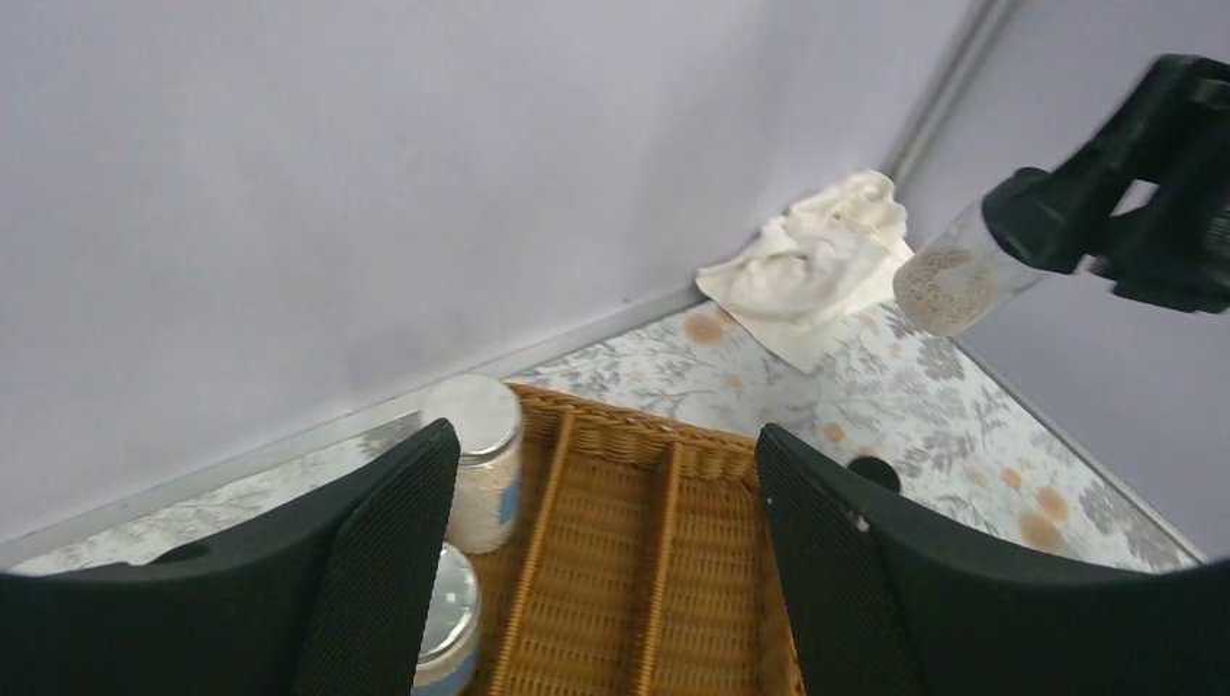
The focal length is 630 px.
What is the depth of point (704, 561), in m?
0.483
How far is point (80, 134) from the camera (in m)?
0.287
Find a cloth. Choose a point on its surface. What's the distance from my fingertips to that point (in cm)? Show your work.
Where the fingertips would meet: at (608, 433), depth ≈ 14.9 cm
Cloth: at (817, 264), depth ≈ 64.8 cm
Forward = object depth - fingertip depth = 64.8 - 14.9 = 49.9 cm
Right of the fingertips ≈ 20.9 cm
Down from the fingertips ≈ -11.2 cm
Distance = √(forward² + right² + down²) = √(49.9² + 20.9² + (-11.2)²) = 55.2 cm
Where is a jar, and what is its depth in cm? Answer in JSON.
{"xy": [472, 399], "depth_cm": 36.3}
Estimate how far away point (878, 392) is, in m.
0.628
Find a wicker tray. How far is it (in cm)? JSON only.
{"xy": [654, 601], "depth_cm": 40.6}
